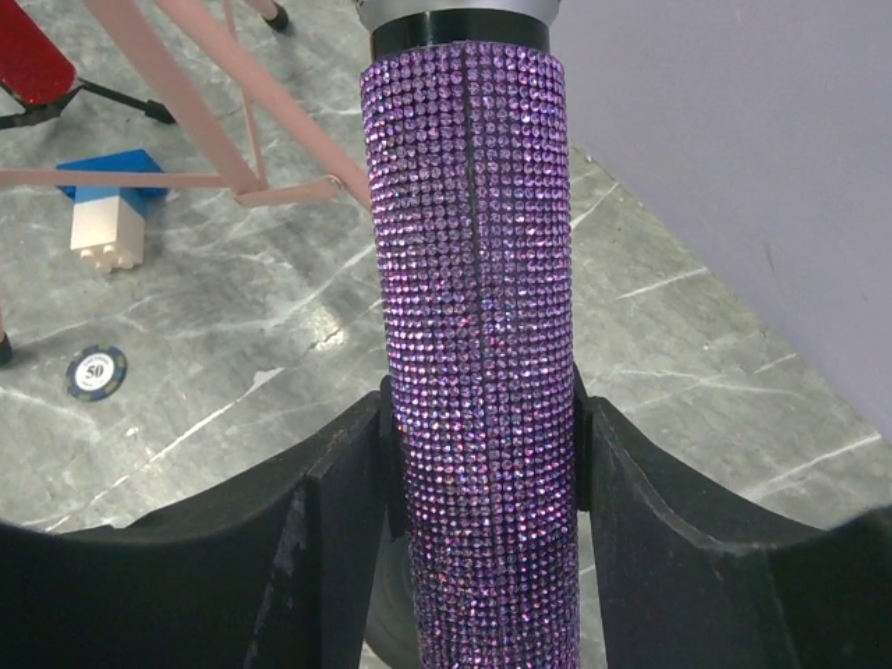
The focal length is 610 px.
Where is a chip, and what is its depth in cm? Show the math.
Position in the image: (95, 372)
Endpoints: (66, 373), (124, 373)
Span in the image = 124 - 66 = 58 px
Real span ~ 4.1 cm
Distance from the camera = focal length * real span / span in the image = 610 * 4.1 / 58 = 43.1 cm
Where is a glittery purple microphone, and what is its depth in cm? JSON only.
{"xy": [462, 82], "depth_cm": 10.5}
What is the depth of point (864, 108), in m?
0.262
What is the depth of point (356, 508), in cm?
10.3
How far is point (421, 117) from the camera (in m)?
0.107
